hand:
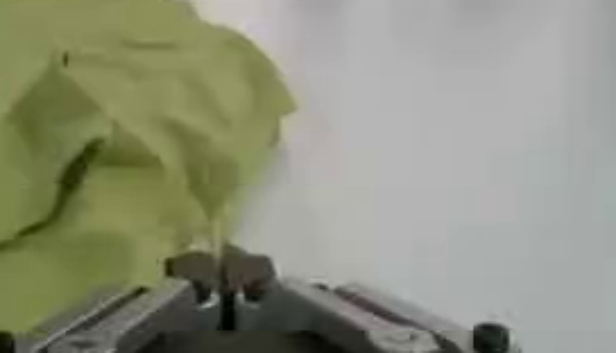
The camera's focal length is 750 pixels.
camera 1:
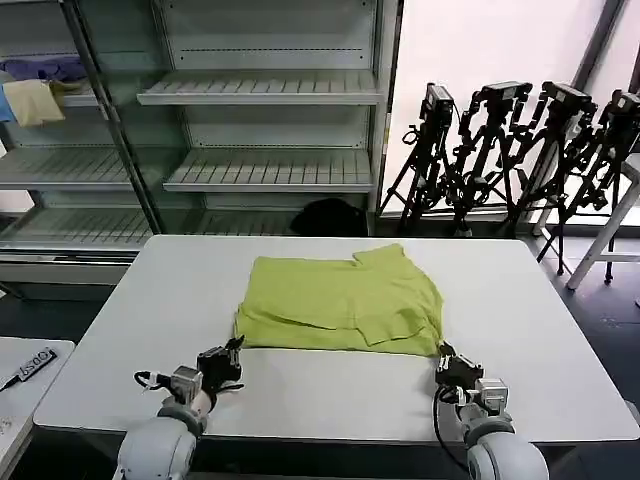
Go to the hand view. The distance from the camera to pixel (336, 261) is 10.7in.
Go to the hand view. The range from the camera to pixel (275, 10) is 19.6in.
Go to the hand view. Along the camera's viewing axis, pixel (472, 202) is 12.5in out.
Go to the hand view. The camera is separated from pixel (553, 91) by 16.8in.
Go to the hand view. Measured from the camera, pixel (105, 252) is 9.7in away.
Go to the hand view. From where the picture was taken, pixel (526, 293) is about 10.7in away.
